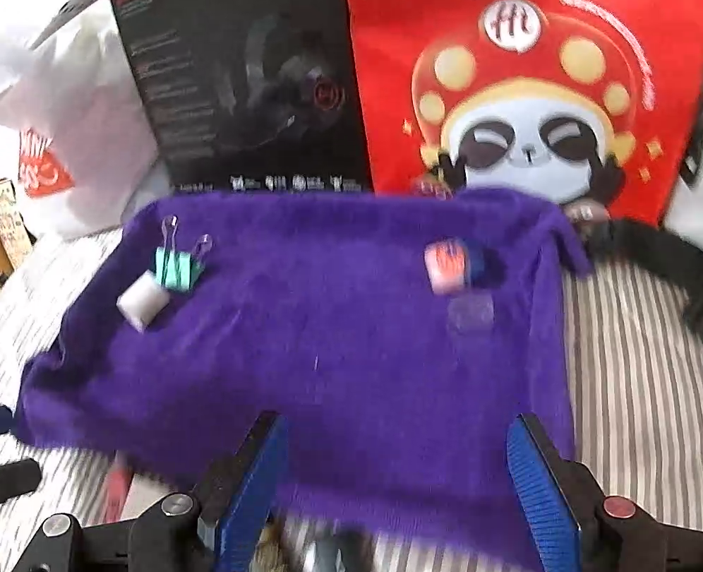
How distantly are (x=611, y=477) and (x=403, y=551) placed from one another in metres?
0.112

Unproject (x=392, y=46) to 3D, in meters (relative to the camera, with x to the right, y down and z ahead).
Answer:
(0.022, -0.153, 0.245)

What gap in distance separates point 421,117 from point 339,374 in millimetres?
174

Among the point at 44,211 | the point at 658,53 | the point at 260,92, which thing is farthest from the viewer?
the point at 44,211

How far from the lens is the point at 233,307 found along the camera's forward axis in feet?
0.971

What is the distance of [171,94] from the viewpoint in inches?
12.97

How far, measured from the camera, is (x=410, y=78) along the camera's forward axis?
0.841 feet

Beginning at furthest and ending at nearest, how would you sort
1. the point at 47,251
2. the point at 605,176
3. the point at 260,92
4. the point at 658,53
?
the point at 47,251
the point at 260,92
the point at 605,176
the point at 658,53

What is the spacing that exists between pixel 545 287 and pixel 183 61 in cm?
31.9

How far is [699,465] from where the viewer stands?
16.3cm

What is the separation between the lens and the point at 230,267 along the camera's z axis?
32.5 cm

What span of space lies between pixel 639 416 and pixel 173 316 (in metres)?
0.313

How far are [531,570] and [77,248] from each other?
19.52 inches

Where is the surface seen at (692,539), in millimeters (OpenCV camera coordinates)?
(66, 50, 55)

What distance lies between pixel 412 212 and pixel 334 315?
0.088 metres

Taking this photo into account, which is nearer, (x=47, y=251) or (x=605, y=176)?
(x=605, y=176)

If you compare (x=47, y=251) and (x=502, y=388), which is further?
(x=47, y=251)

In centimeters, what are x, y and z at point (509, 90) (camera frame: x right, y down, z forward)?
(9.5, -12.4, 23.8)

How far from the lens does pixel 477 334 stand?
0.246 m

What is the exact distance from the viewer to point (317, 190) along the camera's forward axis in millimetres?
367

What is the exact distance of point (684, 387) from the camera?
0.647 ft

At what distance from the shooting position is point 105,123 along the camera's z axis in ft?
1.095
